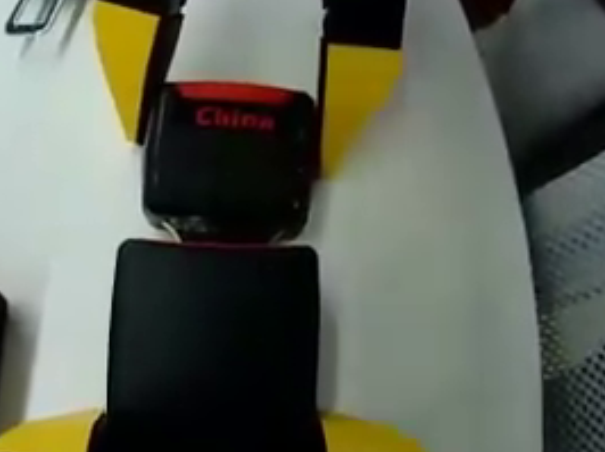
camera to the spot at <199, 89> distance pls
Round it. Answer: 14 cm
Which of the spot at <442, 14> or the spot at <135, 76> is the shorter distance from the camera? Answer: The spot at <135, 76>
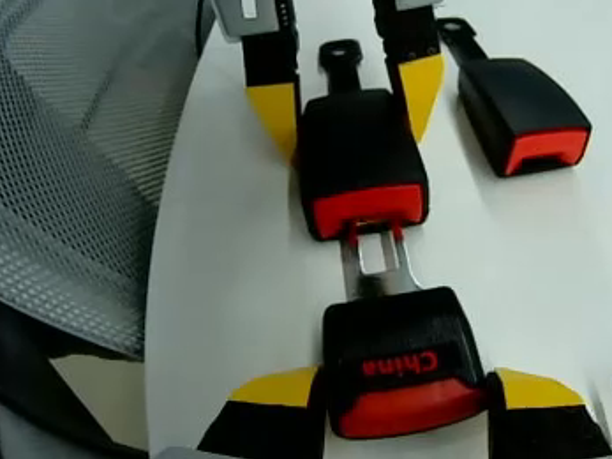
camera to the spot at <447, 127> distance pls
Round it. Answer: 19 cm
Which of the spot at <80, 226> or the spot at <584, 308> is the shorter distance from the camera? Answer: The spot at <584, 308>
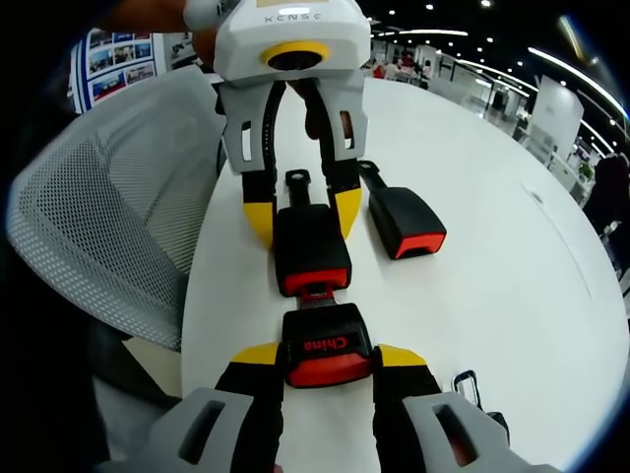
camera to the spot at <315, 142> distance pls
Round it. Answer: 32 cm
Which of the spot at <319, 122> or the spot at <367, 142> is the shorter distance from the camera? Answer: The spot at <319, 122>
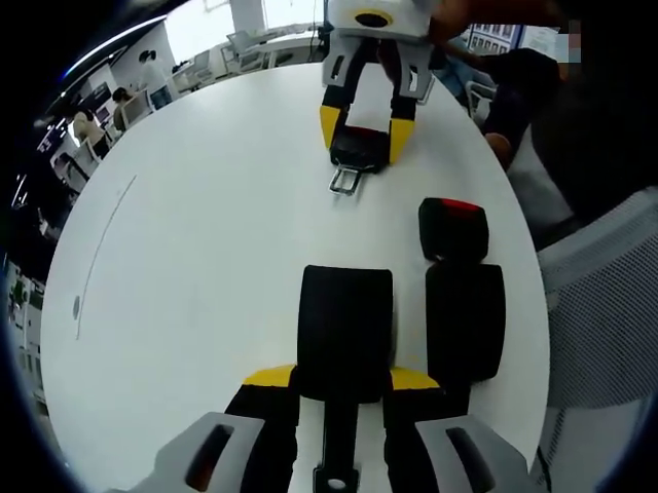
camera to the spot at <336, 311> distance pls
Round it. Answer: 11 cm
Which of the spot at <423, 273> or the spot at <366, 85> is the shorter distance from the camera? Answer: The spot at <423, 273>
